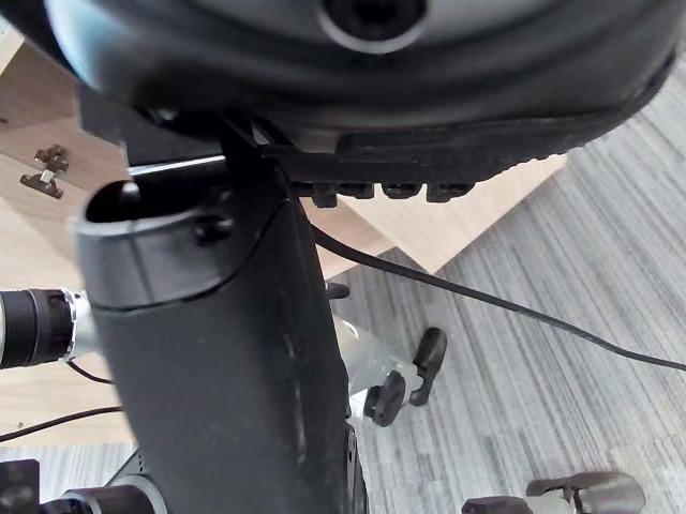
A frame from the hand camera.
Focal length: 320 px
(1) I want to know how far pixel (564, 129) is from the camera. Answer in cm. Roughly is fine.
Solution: 6
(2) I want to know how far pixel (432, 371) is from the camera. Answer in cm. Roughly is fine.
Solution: 77
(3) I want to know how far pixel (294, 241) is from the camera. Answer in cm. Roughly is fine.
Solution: 7
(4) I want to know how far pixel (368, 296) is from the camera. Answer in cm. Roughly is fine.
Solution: 99
